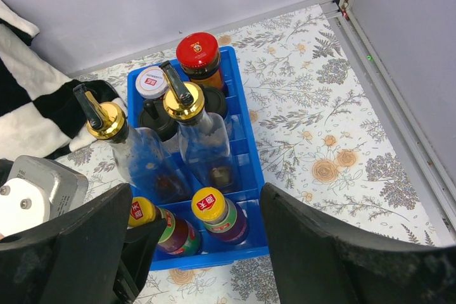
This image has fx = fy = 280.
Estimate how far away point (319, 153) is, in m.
0.455
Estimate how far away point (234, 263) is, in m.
0.420
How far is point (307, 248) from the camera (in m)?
0.086
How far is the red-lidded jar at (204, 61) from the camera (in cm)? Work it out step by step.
True span ~ 6.2 cm
Opposite edges: (181, 65), (220, 60)
Span in the image = sqrt((220 - 181)**2 + (65 - 60)**2) = 39 px
Depth = focal length * true span / span in the image = 280 * 6.2 / 39 = 44.5 cm
